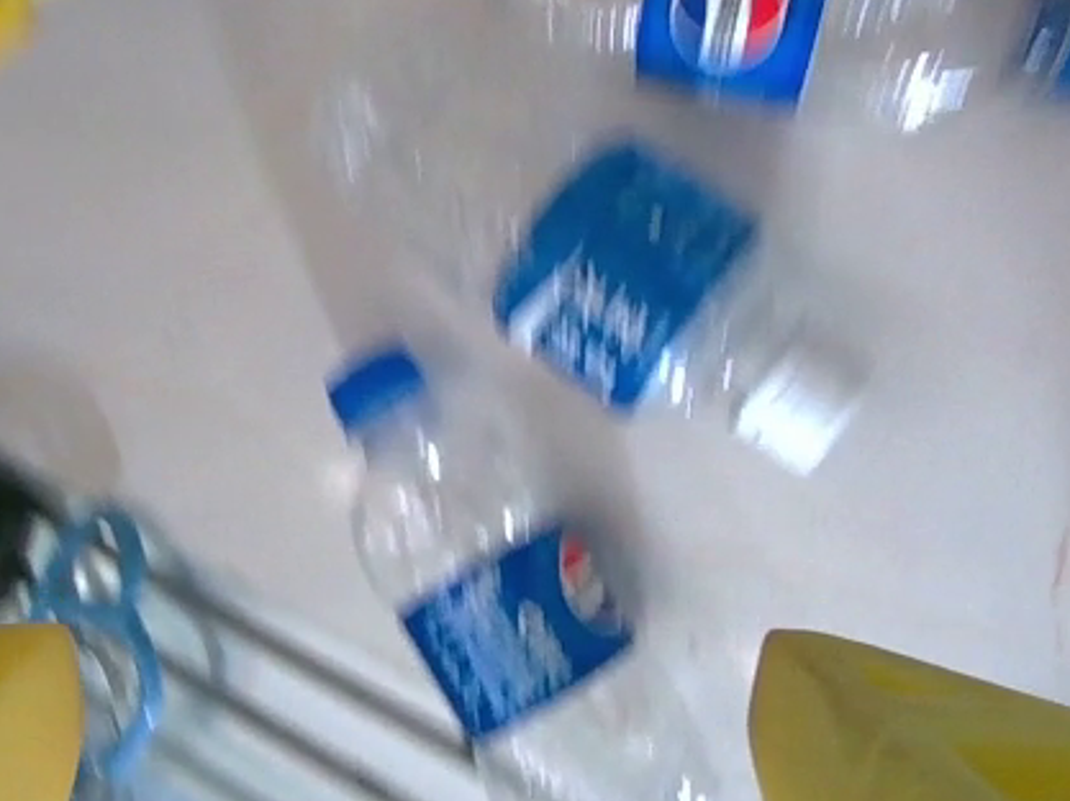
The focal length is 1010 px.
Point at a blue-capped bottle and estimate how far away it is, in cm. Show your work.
Pixel: (581, 732)
Endpoints: (420, 656), (594, 562)
Size in the image = √((594 − 420)² + (656 − 562)²) = 198 px
Physical size ≈ 5.5 cm
Distance = focal length × physical size / size in the image = 1010 × 5.5 / 198 = 28.1 cm
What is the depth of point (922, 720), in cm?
7.2
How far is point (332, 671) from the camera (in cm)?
35.2
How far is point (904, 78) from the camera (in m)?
0.271
